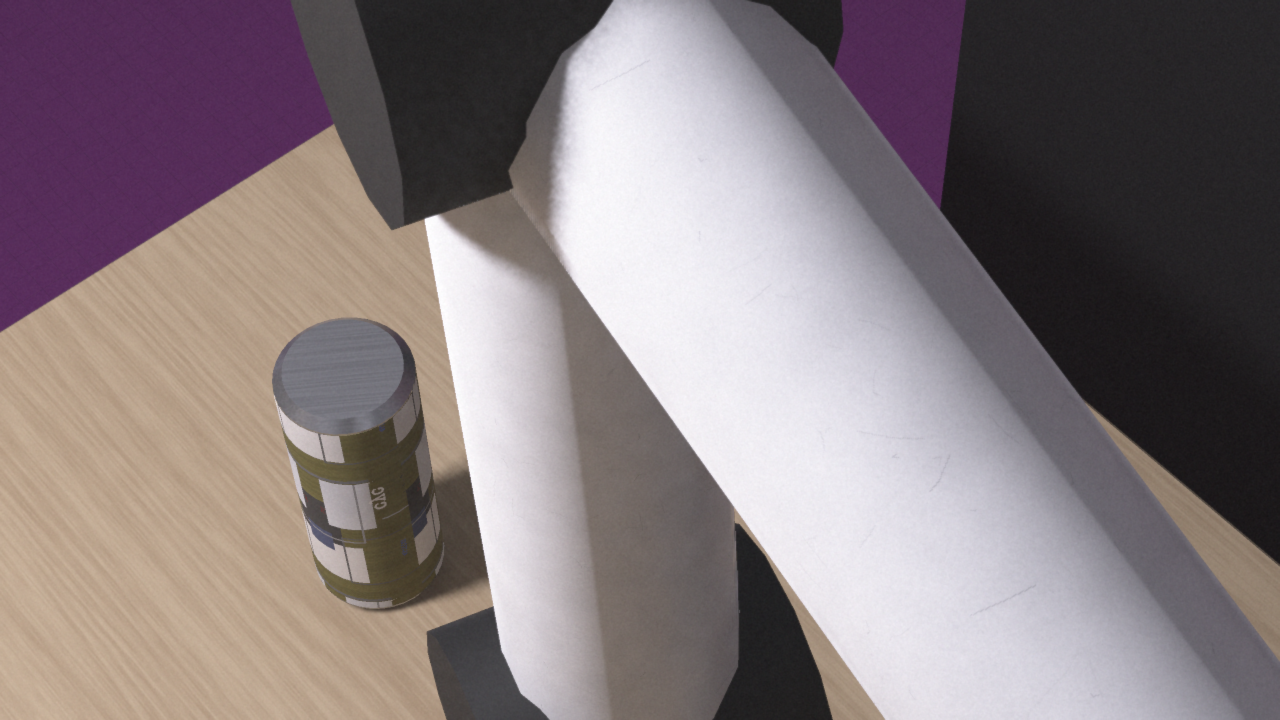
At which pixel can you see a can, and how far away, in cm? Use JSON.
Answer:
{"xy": [360, 460], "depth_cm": 91.5}

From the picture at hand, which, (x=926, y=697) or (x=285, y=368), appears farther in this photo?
(x=285, y=368)

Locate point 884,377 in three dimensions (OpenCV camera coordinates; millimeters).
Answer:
(49, 3, 493)

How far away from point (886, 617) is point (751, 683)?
0.841 ft

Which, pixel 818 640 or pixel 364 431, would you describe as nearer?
pixel 364 431

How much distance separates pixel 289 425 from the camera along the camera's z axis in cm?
91.1

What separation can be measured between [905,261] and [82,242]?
65.28 inches

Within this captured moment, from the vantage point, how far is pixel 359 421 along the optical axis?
90.0 cm

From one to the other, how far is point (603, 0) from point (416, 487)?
46.3cm

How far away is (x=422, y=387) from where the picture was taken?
3.513 feet

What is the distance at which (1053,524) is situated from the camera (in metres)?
0.488

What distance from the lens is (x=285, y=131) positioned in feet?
7.030

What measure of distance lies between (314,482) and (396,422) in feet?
0.154

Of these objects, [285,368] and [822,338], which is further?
[285,368]

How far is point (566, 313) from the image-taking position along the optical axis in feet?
1.932

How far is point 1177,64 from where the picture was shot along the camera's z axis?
1.399 m

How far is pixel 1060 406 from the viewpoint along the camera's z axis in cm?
50.4

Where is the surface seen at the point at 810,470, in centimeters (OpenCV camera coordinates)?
(3.4, 2.2, 49.8)
